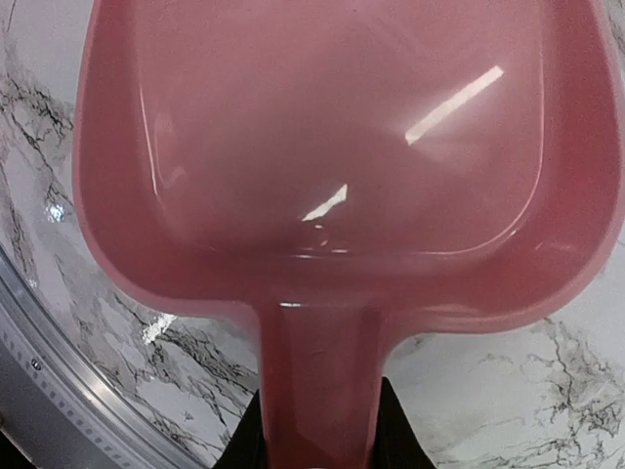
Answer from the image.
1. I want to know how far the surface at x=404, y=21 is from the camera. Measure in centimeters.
Roughly 8.0 centimeters.
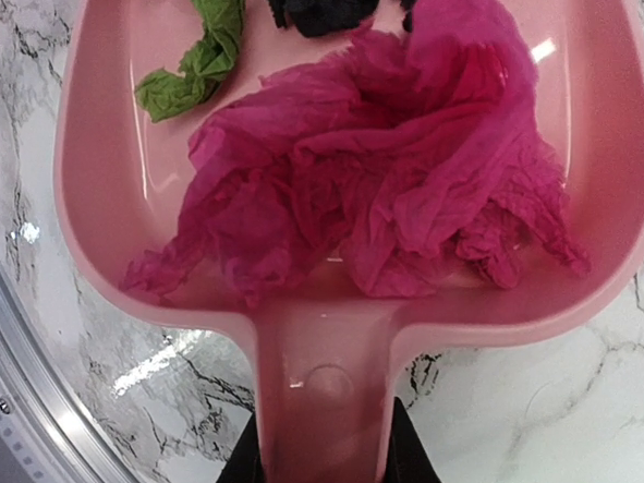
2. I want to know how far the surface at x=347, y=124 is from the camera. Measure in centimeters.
Roughly 7.3 centimeters.
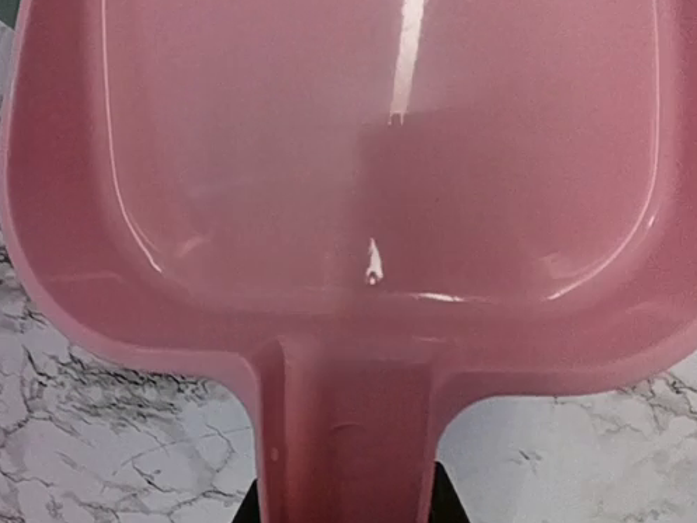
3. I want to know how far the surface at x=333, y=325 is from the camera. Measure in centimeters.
Roughly 8.7 centimeters.
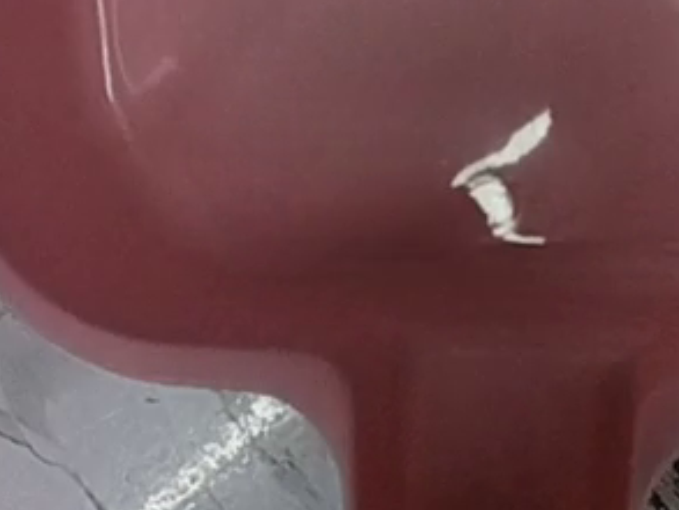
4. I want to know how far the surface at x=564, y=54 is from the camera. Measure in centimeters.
Roughly 8.8 centimeters.
